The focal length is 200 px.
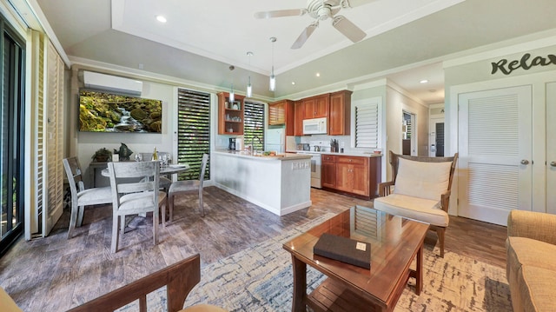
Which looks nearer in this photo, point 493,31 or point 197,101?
point 493,31

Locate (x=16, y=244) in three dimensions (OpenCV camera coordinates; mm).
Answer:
(-2783, 945, 2158)

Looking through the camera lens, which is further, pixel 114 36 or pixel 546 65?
pixel 114 36

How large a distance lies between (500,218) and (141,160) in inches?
217

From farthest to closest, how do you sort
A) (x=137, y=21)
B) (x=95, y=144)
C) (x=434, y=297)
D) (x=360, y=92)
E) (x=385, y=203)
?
(x=360, y=92)
(x=95, y=144)
(x=137, y=21)
(x=385, y=203)
(x=434, y=297)

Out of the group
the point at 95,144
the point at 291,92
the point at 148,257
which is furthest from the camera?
the point at 291,92

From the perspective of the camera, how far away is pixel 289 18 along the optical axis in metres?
2.90

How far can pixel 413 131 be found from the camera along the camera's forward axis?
19.9ft

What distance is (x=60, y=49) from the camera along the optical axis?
286 cm

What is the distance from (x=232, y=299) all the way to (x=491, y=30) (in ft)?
14.0

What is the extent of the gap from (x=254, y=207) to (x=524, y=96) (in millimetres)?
4075

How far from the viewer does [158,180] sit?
7.40 ft

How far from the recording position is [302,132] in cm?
570

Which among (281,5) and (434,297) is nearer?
(434,297)

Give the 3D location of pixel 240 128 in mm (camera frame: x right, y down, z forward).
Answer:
(-1016, -747, 5441)

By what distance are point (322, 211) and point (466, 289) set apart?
6.31 ft

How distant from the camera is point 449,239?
2.43 meters

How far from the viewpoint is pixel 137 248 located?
2.14 meters

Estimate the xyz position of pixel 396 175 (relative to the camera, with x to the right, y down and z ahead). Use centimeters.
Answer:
(175, 28, 300)

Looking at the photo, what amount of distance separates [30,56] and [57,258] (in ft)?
6.91

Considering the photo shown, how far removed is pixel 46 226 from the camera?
2363 millimetres

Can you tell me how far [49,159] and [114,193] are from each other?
50.2 inches

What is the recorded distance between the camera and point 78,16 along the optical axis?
261 cm
